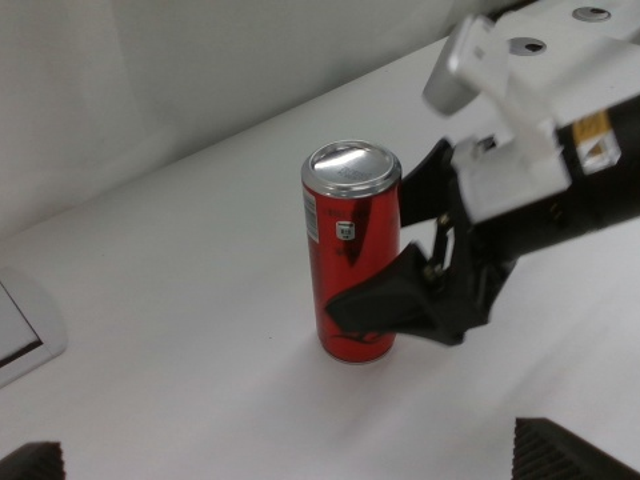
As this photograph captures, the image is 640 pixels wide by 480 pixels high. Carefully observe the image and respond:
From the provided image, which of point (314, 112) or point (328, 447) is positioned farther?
point (314, 112)

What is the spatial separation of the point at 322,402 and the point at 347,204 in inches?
5.44

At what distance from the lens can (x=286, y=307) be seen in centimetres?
42.6

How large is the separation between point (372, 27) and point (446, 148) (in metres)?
0.417

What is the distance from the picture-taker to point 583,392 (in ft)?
1.185

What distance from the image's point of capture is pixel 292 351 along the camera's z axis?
40.0cm

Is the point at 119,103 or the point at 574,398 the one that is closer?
the point at 574,398

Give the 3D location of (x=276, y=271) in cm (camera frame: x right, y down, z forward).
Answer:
(-3.2, 2.3, 45.0)

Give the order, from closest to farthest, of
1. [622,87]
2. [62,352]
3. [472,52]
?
[472,52] < [62,352] < [622,87]

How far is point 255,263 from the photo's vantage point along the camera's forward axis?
0.459 meters

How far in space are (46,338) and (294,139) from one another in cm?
26.7

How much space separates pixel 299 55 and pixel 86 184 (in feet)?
0.858

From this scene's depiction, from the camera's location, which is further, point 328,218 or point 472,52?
point 328,218

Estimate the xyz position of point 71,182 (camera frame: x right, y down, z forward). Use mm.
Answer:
(-224, -52, 548)

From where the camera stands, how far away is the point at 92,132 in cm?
53.8

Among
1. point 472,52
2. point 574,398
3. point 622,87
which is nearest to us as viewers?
point 472,52

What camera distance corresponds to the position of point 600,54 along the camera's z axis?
714mm

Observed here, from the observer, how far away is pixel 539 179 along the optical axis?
10.46 inches

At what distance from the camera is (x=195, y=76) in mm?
581

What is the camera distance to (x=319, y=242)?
329mm

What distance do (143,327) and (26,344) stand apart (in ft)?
0.278

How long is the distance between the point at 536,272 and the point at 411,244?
0.552 feet

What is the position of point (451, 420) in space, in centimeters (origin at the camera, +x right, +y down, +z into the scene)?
(7.7, 10.6, 35.4)
